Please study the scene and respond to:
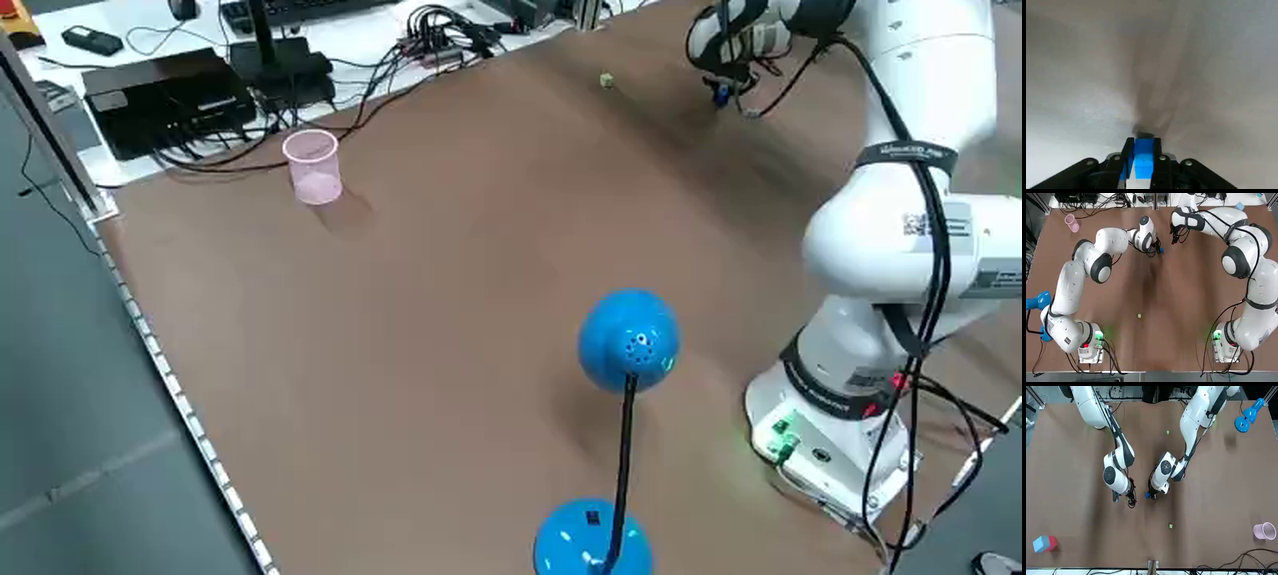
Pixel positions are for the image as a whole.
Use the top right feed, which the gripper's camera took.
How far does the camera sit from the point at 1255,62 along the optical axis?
0.120 meters

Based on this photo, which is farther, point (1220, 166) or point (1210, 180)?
point (1220, 166)

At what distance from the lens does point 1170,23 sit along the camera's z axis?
109 millimetres

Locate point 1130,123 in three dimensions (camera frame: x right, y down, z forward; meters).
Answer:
(-0.022, 0.027, 0.152)

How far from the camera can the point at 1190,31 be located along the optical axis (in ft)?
0.364

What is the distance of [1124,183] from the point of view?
11.3cm

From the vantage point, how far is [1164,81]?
130 mm

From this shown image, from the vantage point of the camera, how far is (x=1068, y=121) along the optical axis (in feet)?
0.502

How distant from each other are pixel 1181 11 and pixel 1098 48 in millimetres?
67

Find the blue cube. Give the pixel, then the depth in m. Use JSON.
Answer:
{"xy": [1143, 157], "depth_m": 0.134}

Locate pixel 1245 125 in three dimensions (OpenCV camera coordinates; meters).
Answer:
(0.091, 0.028, 0.148)

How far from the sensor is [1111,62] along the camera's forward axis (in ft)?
0.406

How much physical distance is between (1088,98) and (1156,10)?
94mm

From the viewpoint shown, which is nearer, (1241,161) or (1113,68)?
(1113,68)

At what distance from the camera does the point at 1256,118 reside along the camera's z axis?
0.144m

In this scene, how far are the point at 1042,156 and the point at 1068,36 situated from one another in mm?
149

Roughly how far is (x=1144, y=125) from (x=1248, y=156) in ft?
0.394

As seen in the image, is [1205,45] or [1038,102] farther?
[1038,102]
